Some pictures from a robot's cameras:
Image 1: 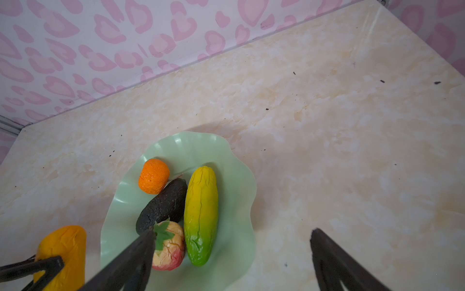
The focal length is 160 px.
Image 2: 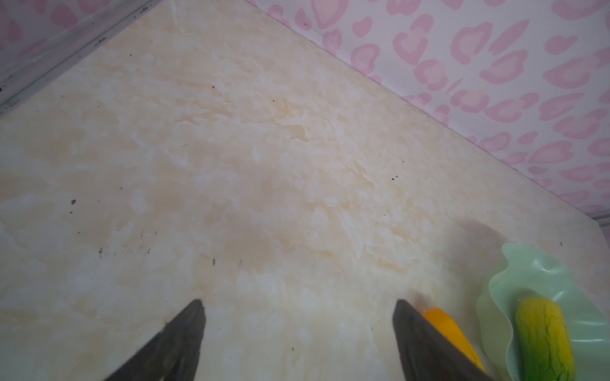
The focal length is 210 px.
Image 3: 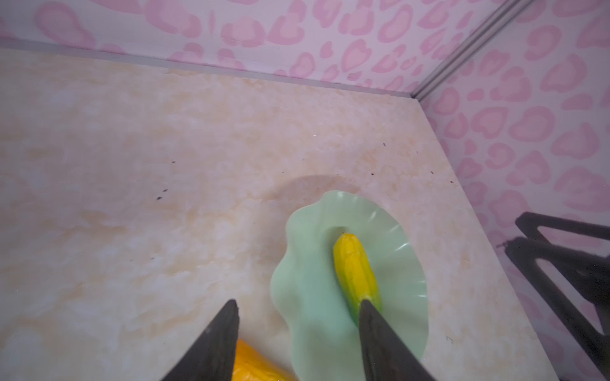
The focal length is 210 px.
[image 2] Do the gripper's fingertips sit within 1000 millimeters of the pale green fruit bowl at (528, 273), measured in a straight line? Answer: yes
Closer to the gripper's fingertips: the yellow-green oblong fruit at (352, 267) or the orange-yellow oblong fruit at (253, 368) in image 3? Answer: the orange-yellow oblong fruit
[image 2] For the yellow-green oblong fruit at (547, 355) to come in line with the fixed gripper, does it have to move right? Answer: no
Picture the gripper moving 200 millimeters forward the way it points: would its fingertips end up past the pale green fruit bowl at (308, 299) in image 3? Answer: yes
